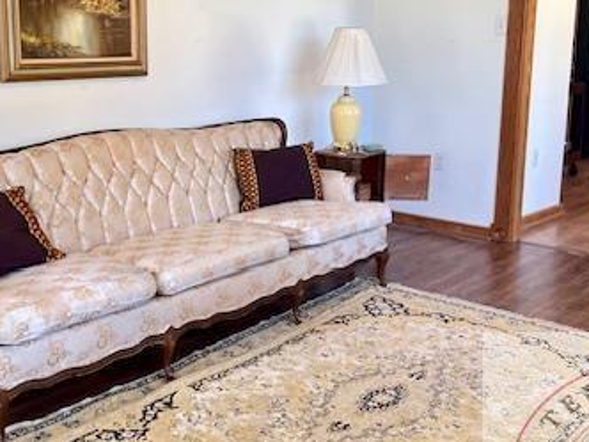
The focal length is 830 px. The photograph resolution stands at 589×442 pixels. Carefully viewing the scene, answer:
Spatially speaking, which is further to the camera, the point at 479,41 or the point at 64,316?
the point at 479,41

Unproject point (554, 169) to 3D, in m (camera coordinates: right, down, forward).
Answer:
(1.89, -0.38, 6.21)

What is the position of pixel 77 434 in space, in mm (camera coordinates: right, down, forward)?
(-749, 733, 2850)

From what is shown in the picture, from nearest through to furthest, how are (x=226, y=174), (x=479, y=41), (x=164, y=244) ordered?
(x=164, y=244), (x=226, y=174), (x=479, y=41)

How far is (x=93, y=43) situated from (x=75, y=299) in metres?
1.62

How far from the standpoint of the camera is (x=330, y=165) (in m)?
4.93

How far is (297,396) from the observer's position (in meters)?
3.19

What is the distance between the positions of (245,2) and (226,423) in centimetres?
279

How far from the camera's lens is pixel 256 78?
200 inches

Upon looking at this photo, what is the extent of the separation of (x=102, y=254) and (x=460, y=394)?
154 centimetres

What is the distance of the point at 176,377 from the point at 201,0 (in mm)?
2253

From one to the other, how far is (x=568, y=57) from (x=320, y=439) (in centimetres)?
424

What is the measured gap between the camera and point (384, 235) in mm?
4496

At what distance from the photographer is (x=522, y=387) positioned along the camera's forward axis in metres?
3.31

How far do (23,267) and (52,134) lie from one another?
0.99 metres

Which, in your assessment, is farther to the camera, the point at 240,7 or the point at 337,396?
the point at 240,7

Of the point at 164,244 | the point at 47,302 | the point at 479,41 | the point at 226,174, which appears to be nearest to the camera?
the point at 47,302

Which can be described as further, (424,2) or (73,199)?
(424,2)

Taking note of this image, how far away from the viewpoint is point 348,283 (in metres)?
4.62

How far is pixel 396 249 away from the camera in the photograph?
5376 millimetres

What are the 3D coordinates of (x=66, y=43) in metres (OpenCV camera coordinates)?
(-1.08, -0.84, 3.87)

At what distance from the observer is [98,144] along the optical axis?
384cm

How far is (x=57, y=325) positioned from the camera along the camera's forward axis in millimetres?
2826
